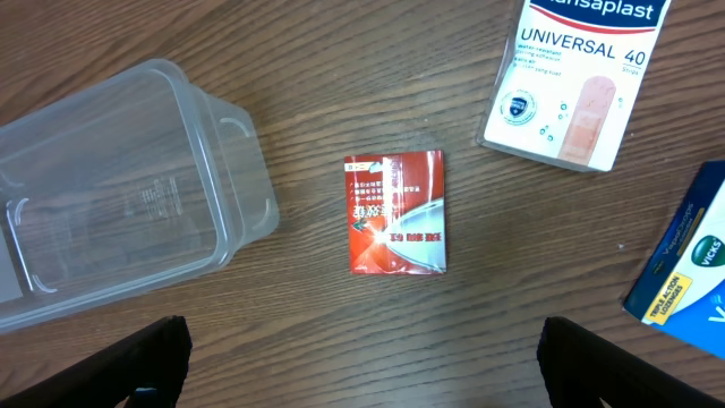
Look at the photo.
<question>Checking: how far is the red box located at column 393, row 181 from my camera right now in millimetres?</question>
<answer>Roughly 258 mm from the viewpoint.</answer>
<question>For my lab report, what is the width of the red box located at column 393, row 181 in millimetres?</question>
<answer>About 68 mm across.</answer>
